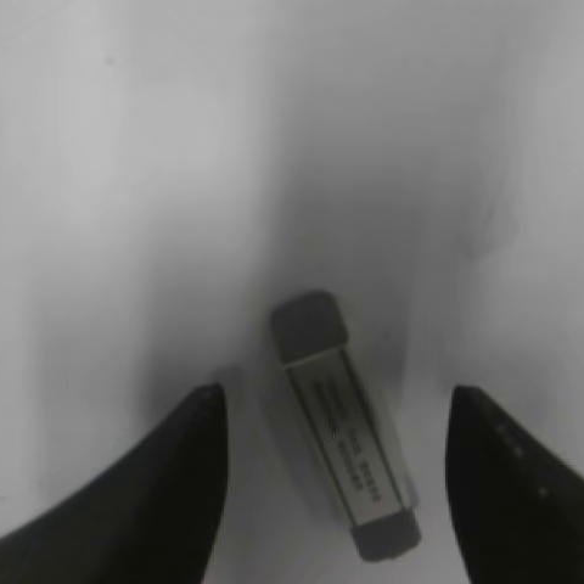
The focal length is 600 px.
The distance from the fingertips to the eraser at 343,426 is 1.3 cm.
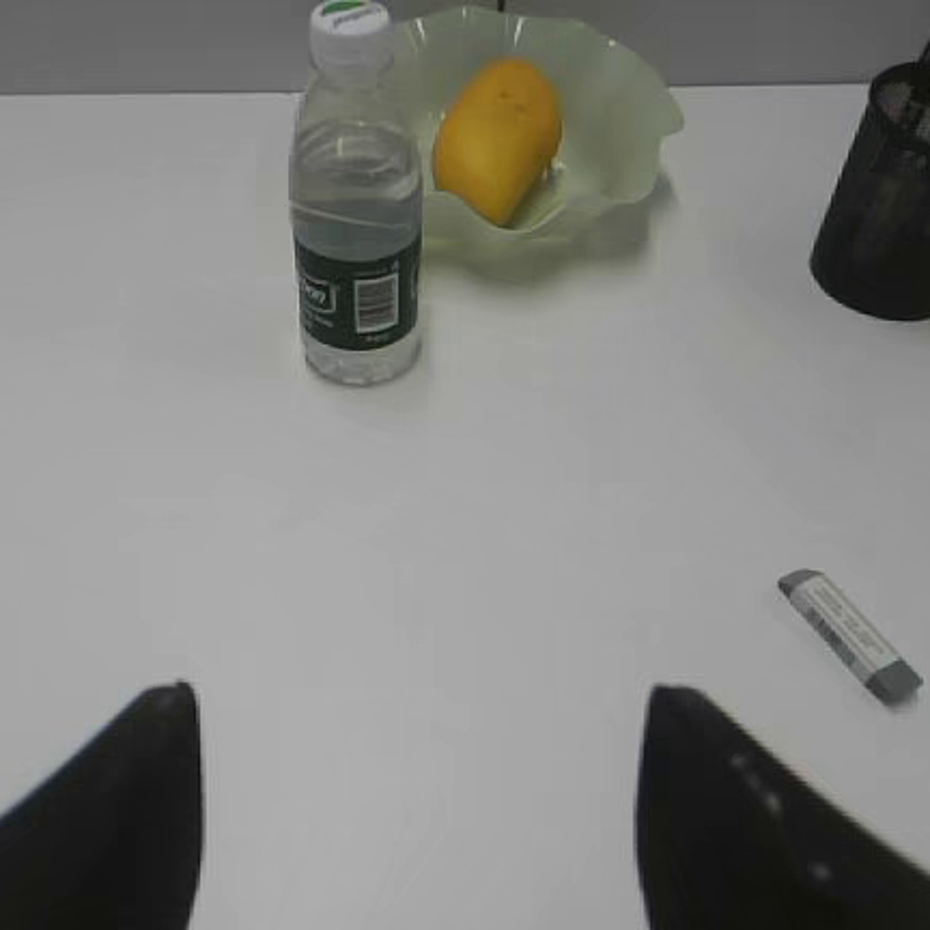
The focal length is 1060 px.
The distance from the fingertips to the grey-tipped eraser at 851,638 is 34.6 cm.
